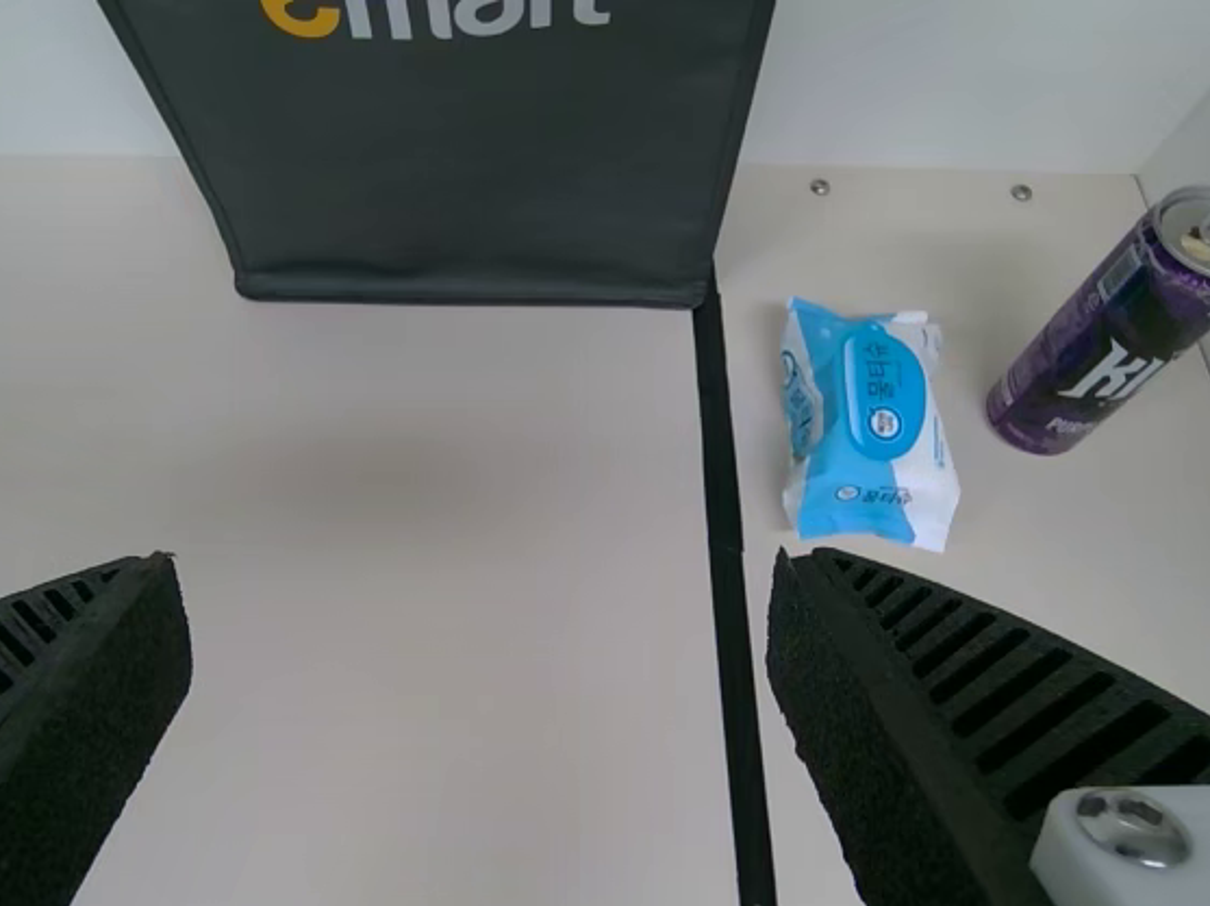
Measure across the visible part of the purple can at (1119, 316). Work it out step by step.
Actual size ~ 5.5 cm
Edges: (1083, 284), (1170, 362)
Size in the image = sqrt((1170 - 1083)**2 + (362 - 284)**2) = 117 px
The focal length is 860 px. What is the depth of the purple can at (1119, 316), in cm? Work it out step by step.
Distance from the camera = focal length * actual size / size in the image = 860 * 5.5 / 117 = 40.4 cm
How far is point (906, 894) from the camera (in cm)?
7.6
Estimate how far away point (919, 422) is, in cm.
44.0
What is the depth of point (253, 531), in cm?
46.7
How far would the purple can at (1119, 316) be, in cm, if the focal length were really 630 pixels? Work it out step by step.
Distance from the camera = focal length * actual size / size in the image = 630 * 5.5 / 117 = 29.6 cm
